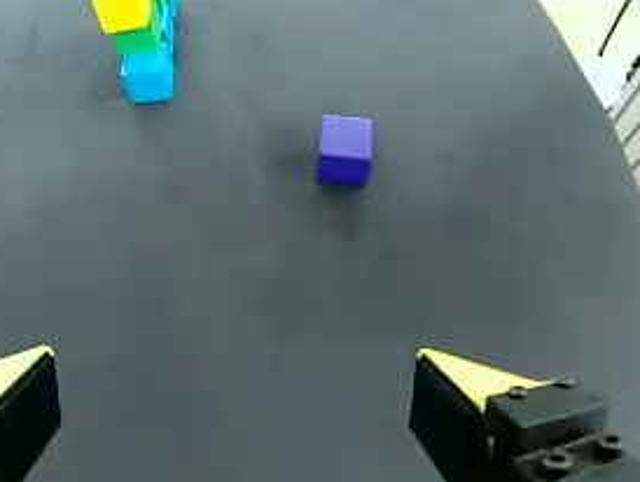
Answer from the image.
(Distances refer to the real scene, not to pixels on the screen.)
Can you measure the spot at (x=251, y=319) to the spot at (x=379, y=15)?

10.3 in

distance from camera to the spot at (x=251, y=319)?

10.5 in

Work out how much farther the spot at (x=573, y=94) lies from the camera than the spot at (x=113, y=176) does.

1.9 in

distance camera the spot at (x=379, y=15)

14.5 in

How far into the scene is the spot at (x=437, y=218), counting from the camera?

11.7 in

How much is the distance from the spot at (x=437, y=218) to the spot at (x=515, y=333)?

3.3 in

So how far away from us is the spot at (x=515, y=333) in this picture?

10.6 in

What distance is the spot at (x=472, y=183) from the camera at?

12.1 in

